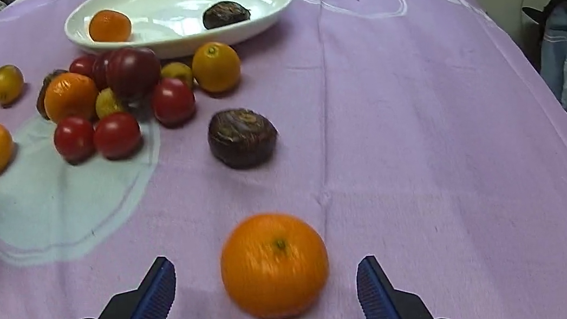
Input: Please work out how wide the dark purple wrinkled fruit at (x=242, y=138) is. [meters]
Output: 0.040
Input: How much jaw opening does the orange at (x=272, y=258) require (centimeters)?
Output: 4.4
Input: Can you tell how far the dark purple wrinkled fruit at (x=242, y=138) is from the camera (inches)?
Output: 7.4
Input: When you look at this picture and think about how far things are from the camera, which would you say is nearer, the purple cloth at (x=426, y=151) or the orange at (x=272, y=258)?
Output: orange
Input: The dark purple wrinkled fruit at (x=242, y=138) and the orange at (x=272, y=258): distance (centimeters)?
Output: 8.4
